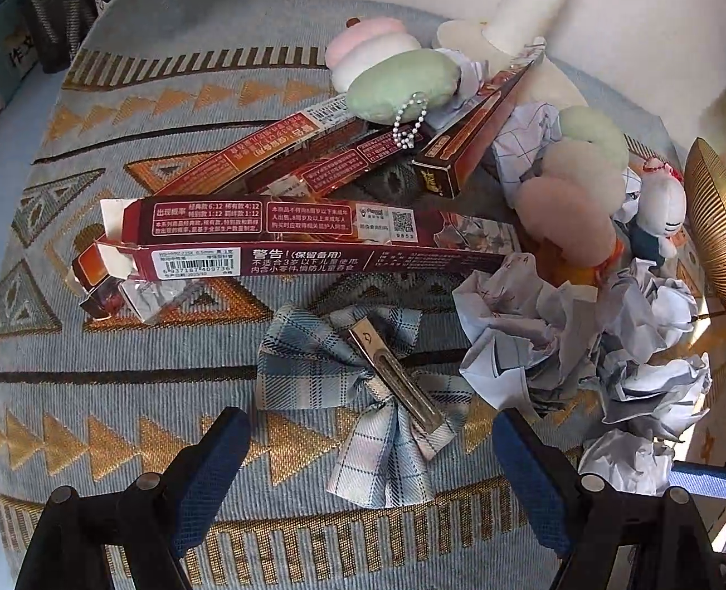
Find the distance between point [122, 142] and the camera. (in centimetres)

14.3 centimetres

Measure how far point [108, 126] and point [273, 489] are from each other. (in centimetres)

21.4 centimetres

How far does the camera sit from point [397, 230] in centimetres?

12.3 centimetres

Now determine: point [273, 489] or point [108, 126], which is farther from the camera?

point [108, 126]

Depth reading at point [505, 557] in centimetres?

11.5 centimetres

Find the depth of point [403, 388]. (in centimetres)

12.2 centimetres

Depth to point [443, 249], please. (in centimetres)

12.8 centimetres

